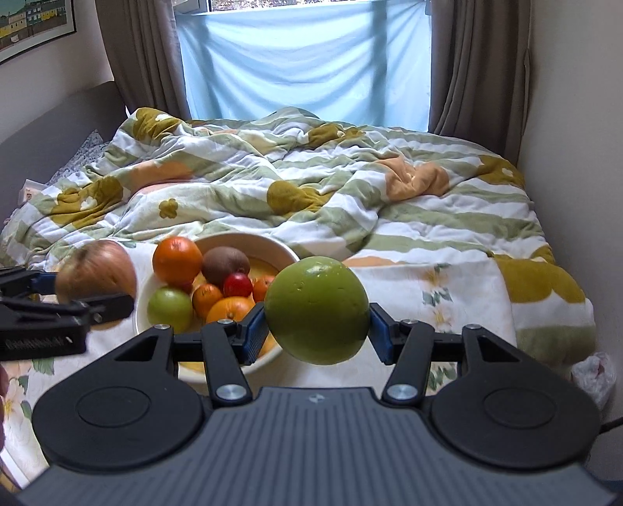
Measured from the camera, point (505,269) is 44.5 cm away.
The depth of point (253,18) is 107.4 cm.
Point (364,263) lies at roughly 53.6 cm from the camera.
The z-distance from the camera to point (210,55) is 123.1 cm.
For point (240,264) versus point (527,64), the deeper object is point (527,64).
